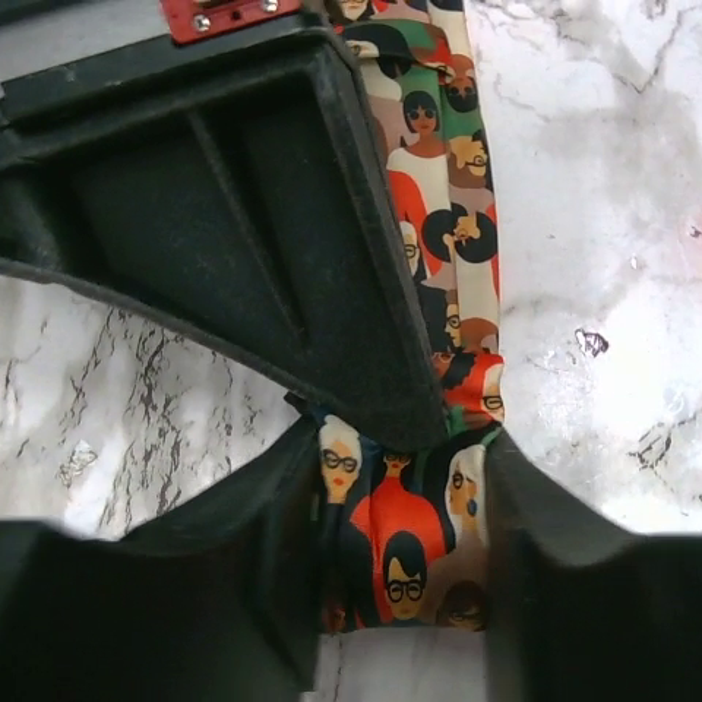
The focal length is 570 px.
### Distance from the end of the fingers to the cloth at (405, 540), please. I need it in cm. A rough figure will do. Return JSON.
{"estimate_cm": 4}

